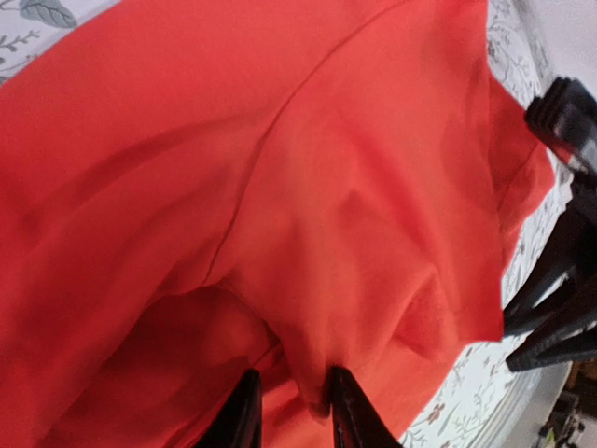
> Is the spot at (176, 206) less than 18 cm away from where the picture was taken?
yep
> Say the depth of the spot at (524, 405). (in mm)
313 mm
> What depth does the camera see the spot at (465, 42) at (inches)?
5.5 in
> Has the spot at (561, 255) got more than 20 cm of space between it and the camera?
nope
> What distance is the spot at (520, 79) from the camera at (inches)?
8.5 in
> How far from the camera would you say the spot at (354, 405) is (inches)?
2.7 in
